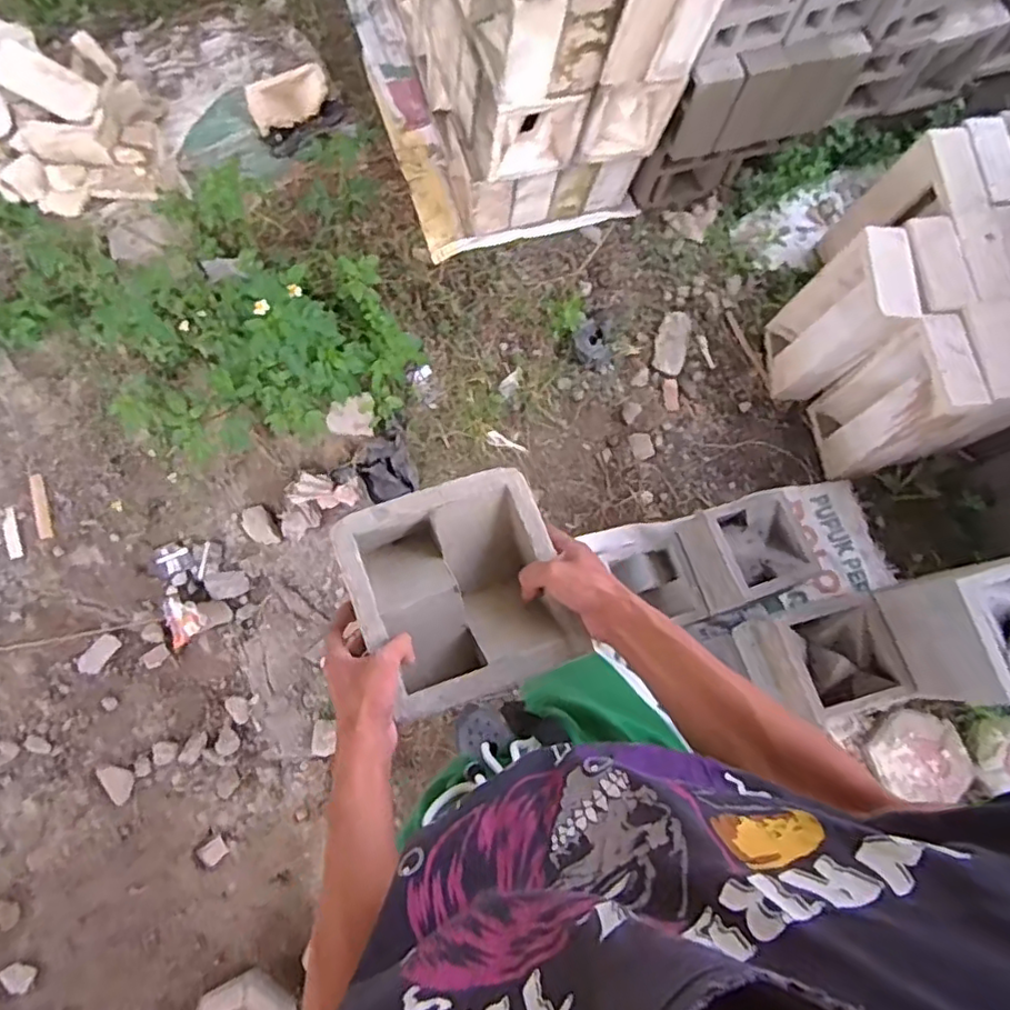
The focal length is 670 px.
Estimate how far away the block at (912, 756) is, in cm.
140.5
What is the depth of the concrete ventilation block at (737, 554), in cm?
142.9
